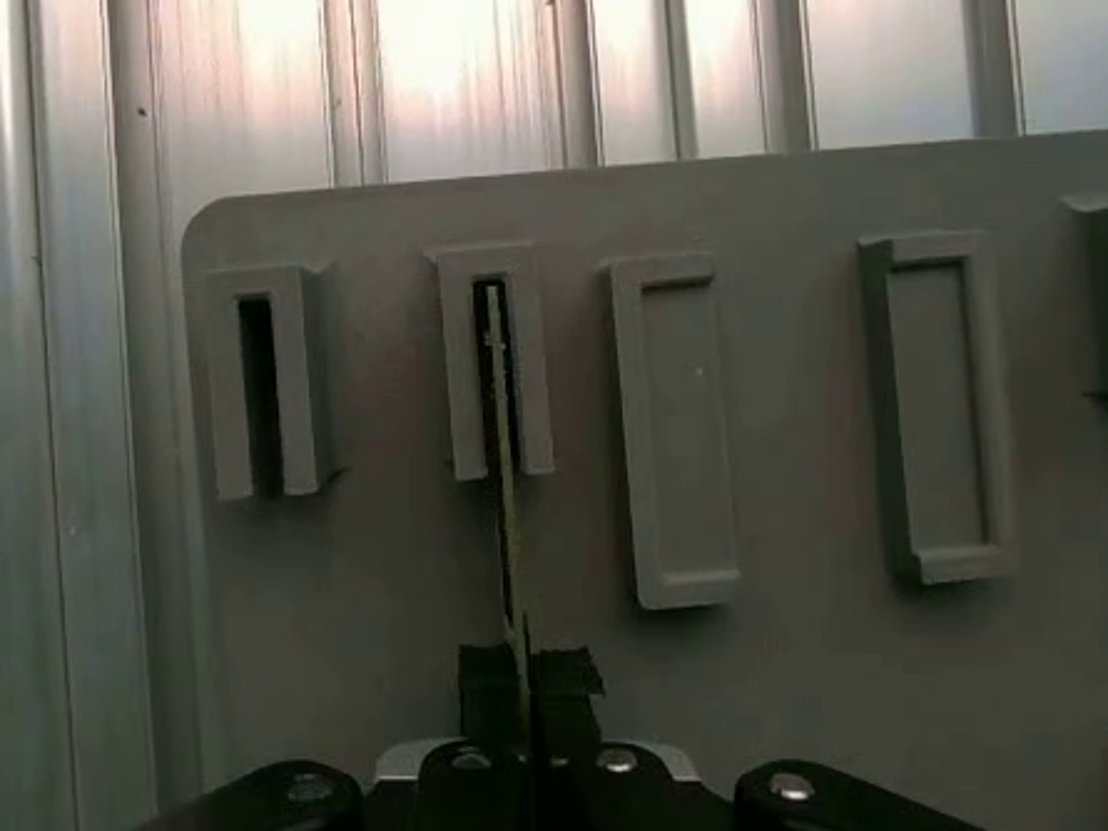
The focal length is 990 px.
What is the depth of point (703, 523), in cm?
16.4
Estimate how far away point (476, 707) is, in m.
0.137
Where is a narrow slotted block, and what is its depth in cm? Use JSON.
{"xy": [929, 302], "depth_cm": 16.6}
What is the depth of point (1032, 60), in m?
0.184
